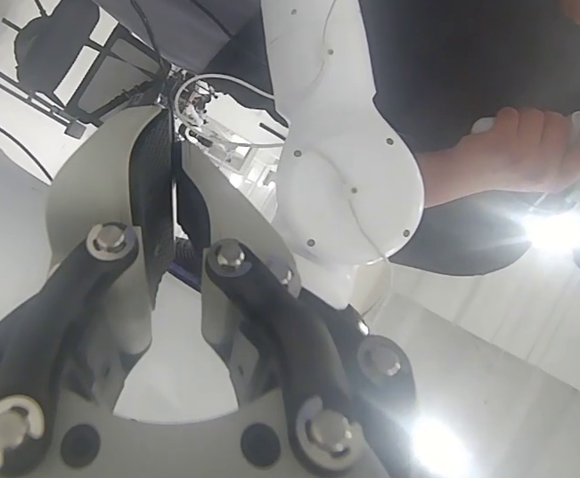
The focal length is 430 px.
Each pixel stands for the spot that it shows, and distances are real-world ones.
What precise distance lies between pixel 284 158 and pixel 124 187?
0.27 m

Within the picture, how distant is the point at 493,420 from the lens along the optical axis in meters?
5.36

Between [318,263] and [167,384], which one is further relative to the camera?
[318,263]

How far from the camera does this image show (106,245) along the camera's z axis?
0.273 feet

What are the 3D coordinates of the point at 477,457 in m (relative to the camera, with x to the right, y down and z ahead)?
(1.820, 2.145, 5.140)

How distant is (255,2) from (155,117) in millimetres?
414

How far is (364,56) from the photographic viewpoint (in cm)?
36.7

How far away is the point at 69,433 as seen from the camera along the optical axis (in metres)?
0.06

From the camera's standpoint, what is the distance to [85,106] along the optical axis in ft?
5.22

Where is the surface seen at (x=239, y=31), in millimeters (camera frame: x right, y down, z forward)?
(-54, -246, 480)

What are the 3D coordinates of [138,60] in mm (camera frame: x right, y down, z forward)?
(-633, -758, 1668)

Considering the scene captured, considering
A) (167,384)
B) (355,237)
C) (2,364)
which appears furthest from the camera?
(355,237)

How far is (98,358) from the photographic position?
0.08 meters

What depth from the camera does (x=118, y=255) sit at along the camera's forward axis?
0.08 m

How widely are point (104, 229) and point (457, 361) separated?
589.9 cm

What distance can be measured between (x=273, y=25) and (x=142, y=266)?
33.9 centimetres

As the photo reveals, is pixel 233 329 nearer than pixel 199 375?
Yes

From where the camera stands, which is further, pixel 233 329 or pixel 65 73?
pixel 65 73

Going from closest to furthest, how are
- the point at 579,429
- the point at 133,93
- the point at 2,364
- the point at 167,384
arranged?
the point at 2,364, the point at 167,384, the point at 133,93, the point at 579,429

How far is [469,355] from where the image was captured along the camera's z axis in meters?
5.61

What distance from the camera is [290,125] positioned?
37.1cm
